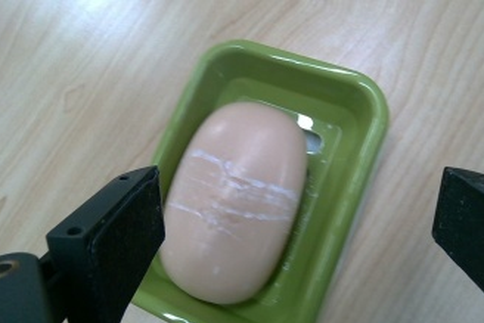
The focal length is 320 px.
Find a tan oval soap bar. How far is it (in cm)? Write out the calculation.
Position in the image: (236, 188)
Opposite edges: (200, 298), (264, 105)
Size in the image = √((264 − 200)² + (298 − 105)²) = 203 px
True size ≈ 9.2 cm
Depth = focal length × true size ÷ size in the image = 320 × 9.2 ÷ 203 = 14.5 cm
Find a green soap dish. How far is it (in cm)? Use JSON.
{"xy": [247, 71], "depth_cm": 16.3}
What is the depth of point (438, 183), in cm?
15.9
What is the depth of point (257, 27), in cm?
19.2
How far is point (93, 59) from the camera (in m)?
0.206
